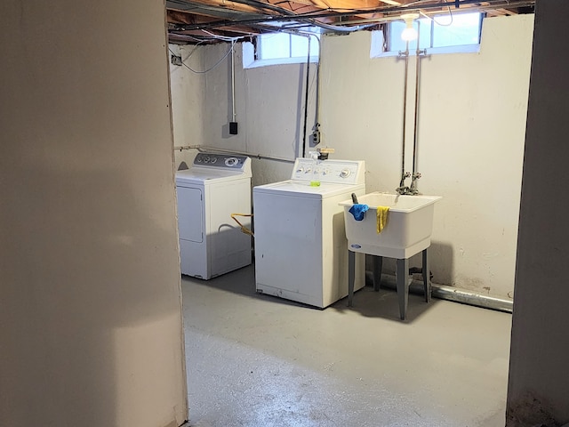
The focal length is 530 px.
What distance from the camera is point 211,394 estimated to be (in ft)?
8.34

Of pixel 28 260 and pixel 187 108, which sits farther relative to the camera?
pixel 187 108

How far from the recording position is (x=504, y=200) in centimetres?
348

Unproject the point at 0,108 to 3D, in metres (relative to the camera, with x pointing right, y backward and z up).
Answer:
(-0.81, -1.50, 0.30)

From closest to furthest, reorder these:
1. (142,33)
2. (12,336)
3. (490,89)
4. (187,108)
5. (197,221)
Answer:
(12,336) → (142,33) → (490,89) → (197,221) → (187,108)

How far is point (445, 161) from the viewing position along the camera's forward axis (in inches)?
144

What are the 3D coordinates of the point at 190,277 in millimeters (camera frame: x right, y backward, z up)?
(-760, -4285, -522)

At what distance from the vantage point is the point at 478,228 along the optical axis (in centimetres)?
362

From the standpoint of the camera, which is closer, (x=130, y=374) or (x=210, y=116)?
(x=130, y=374)

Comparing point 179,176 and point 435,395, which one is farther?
point 179,176

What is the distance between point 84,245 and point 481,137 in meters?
2.68

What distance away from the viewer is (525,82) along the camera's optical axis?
10.7ft

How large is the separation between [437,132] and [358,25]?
0.95 m

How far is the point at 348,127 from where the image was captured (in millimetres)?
4062

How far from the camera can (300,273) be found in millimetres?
3623

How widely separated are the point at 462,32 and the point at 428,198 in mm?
1138

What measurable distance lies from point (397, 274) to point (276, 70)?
2042 mm

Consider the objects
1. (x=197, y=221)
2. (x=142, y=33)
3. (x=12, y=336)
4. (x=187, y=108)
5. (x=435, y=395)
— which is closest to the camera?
(x=12, y=336)

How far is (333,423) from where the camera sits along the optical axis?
229 centimetres

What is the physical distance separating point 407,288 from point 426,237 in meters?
0.38

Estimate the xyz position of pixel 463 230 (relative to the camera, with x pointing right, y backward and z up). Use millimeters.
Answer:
(1249, -3686, -121)

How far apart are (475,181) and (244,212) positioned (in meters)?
1.87

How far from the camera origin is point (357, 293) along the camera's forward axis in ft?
12.9
